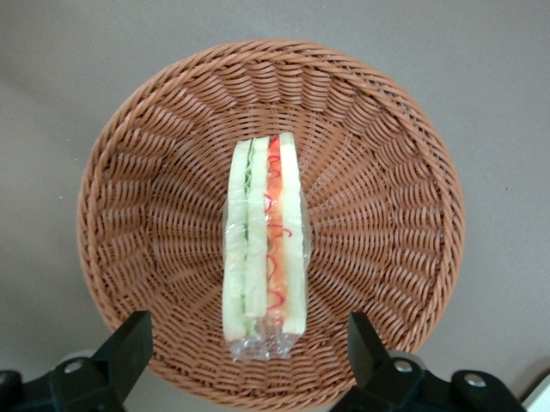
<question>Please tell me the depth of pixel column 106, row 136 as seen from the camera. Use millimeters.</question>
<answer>237 mm</answer>
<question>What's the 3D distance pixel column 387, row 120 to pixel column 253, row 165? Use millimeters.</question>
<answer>101 mm</answer>
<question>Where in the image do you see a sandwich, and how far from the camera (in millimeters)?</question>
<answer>column 264, row 236, 208 mm</answer>
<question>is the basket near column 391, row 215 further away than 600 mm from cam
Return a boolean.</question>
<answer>false</answer>
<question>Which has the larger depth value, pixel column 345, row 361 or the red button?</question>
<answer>can't see any red button</answer>
